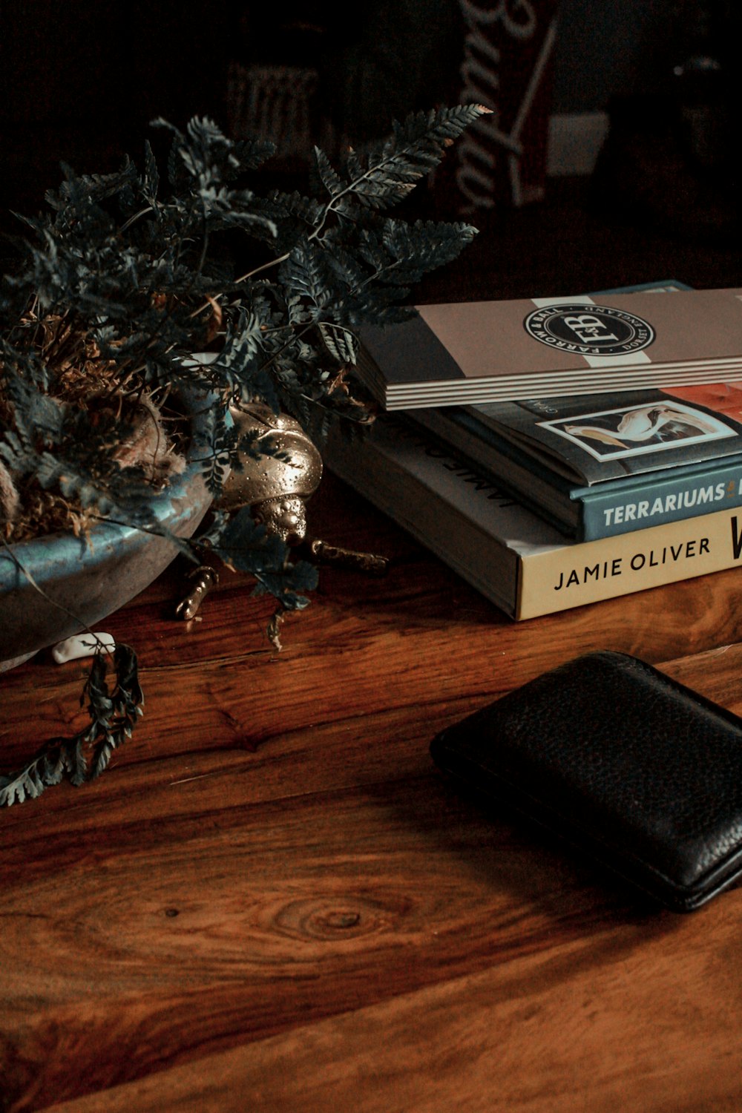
Input: Would the brass beetle figurine at pixel x=276, y=498 go between two walls 5 cm apart?
1) No 2) Yes
Output: 1
Input: distance camera the brass beetle figurine at pixel x=276, y=498
1) 40.1 cm 2) 70.2 cm 3) 22.9 cm 4) 13.1 cm
Output: 2
